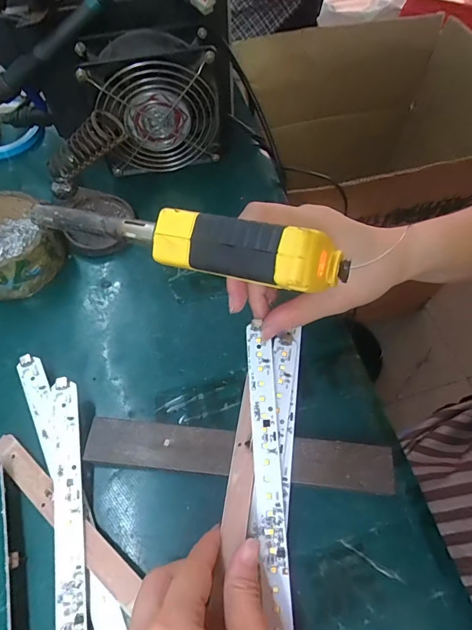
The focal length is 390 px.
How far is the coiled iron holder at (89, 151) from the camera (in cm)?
35.6
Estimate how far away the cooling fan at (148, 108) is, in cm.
36.8
